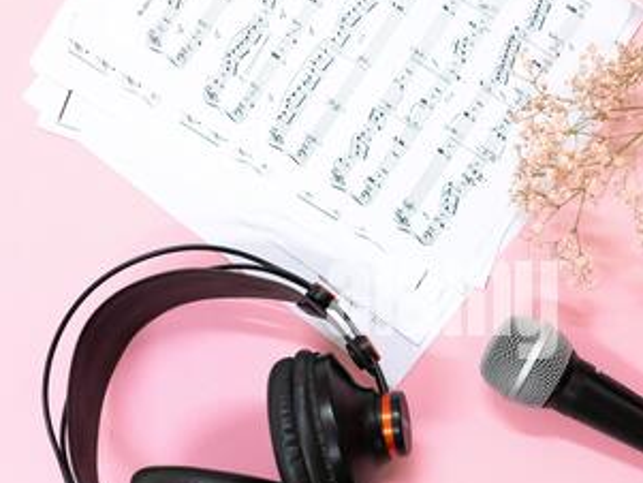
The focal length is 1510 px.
Operator: The microphone near [616, 411] closer than 1000 mm to the lens?
[A] Yes
[B] No
Robot: A
Operator: Depth to the point at [451, 396], please.
[A] 851 mm
[B] 464 mm
Robot: A
Operator: In this picture, how far from the camera is the headphone headband near [124, 330]?
[A] 822 mm
[B] 412 mm
Robot: A
Operator: i need the depth for the orange accent ring on ear cup near [387, 426]
[A] 760 mm
[B] 388 mm
Robot: A
